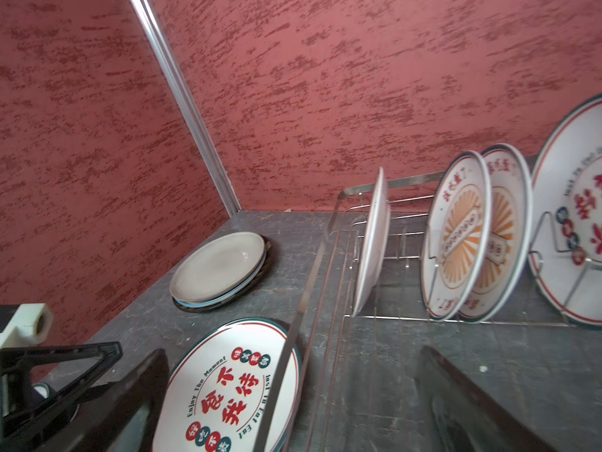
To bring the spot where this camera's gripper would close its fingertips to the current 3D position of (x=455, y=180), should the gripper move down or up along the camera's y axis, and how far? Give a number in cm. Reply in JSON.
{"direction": "up", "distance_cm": 10.1}

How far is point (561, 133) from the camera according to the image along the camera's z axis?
290 mm

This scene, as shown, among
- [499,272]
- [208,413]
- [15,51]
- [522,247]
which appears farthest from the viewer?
[15,51]

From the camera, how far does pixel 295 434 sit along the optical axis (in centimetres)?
27.5

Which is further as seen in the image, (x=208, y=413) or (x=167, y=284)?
(x=167, y=284)

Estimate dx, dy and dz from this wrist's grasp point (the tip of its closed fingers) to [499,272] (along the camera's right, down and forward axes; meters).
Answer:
(0.177, -0.011, 0.134)

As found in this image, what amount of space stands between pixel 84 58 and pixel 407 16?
659mm

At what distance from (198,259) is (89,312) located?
0.892ft

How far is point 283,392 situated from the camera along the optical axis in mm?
302

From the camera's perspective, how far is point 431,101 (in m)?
0.43

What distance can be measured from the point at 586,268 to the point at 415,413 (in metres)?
0.21

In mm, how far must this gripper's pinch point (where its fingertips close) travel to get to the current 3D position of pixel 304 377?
262

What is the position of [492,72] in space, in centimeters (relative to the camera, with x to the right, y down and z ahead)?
(27.7, -20.9, 37.9)

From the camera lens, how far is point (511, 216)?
0.22m

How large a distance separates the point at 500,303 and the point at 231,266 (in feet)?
1.48

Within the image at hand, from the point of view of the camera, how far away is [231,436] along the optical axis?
286 mm

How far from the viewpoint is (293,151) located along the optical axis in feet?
2.09

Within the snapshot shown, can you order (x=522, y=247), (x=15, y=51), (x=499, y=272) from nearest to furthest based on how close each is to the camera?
(x=522, y=247) → (x=499, y=272) → (x=15, y=51)

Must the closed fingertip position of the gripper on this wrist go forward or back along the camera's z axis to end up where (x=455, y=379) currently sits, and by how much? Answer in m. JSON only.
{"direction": "back", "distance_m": 0.019}

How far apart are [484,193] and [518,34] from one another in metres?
0.27

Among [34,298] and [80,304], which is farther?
[80,304]

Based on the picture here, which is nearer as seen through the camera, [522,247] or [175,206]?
[522,247]

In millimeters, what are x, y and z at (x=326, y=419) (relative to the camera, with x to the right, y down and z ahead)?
(26, 191, 276)

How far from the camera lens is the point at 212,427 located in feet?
0.99

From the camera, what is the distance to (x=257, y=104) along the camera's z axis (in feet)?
2.01

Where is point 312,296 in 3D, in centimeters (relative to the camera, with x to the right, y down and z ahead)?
(1.8, 10.9, 43.1)

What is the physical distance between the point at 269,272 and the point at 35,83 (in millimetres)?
583
